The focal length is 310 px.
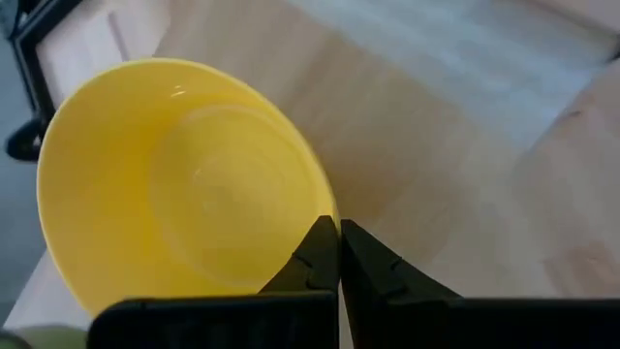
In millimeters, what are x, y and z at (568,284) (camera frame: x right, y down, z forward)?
(195, 82, 236)

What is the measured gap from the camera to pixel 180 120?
0.480 feet

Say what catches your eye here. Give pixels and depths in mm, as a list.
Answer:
- yellow mini bowl (184, 184): 154 mm

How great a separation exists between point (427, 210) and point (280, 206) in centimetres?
17.2

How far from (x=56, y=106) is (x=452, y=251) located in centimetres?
54.2

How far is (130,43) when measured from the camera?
0.396 meters

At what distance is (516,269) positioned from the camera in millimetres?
248

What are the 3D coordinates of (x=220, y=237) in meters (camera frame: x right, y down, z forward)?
(-0.045, 0.029, 0.152)

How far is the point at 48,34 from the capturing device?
17.67 inches

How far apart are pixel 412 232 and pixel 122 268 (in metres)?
0.220

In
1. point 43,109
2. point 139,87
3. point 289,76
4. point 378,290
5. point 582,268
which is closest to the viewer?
point 378,290

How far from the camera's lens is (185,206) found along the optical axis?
0.509 ft

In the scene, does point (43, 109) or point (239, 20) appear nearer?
point (239, 20)

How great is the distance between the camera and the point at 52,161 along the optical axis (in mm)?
125

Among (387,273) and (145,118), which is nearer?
(387,273)

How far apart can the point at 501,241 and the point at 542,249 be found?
1.12 inches

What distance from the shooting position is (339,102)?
0.935ft

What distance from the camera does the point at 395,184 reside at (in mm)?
278
